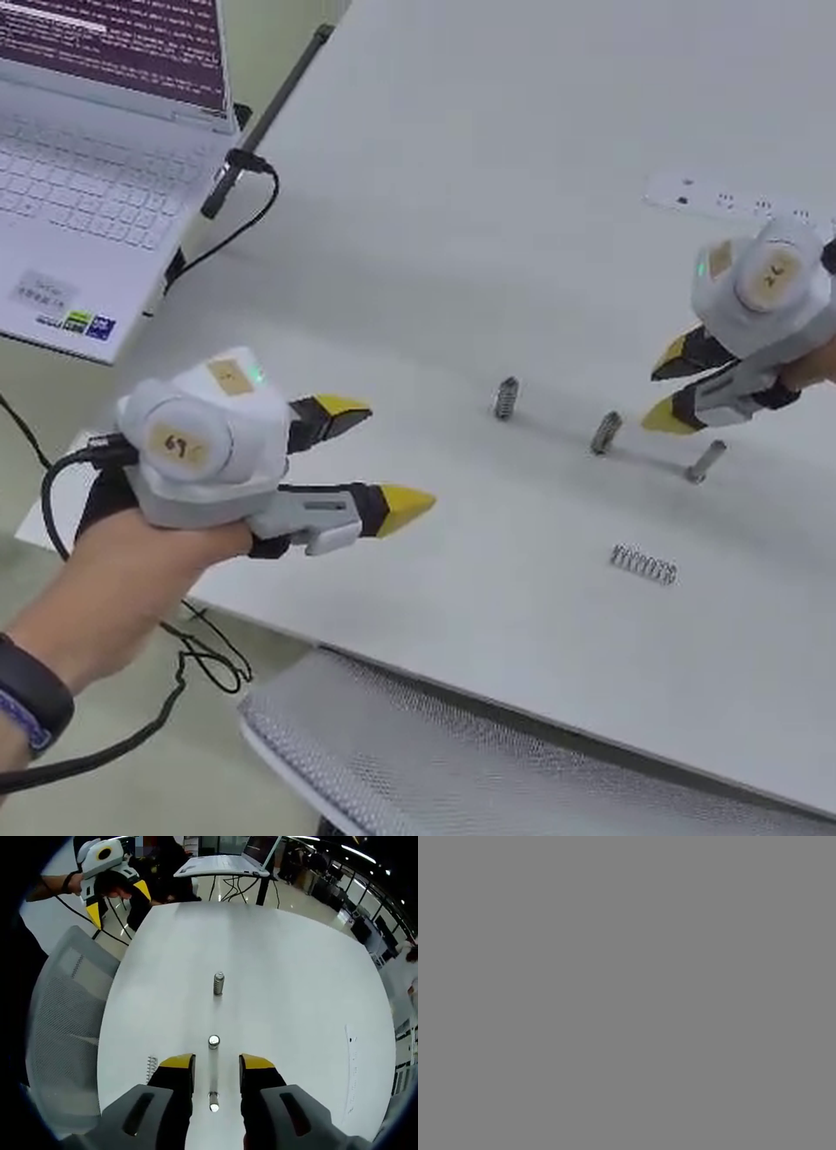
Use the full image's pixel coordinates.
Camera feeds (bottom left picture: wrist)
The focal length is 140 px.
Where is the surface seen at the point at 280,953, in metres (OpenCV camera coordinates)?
(0.164, -0.106, 0.302)

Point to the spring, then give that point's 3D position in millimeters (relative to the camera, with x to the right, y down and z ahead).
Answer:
[152,1068], at (-102, 118, 187)

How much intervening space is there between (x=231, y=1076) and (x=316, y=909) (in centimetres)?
367.3

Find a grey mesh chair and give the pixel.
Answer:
(65, 1006)

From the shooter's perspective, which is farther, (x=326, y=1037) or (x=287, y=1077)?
(x=326, y=1037)

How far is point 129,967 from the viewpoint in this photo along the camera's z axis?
0.27 m

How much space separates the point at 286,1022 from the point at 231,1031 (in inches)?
4.12

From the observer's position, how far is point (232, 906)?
0.39m

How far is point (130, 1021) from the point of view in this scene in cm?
22.0

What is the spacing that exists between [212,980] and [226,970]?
37 millimetres

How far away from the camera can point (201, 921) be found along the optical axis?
1.134 ft

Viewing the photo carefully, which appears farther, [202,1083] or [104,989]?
[104,989]

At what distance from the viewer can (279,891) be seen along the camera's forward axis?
2.23 m

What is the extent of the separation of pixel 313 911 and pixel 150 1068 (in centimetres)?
340.3

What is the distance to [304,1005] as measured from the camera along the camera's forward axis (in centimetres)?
24.3

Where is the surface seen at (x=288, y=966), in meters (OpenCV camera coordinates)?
(0.173, -0.068, 0.285)

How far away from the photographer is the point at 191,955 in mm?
288

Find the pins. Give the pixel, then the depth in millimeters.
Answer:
(213,1101), 140 millimeters

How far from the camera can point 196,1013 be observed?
0.23 metres

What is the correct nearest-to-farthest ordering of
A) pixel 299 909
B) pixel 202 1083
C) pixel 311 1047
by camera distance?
pixel 202 1083 → pixel 311 1047 → pixel 299 909
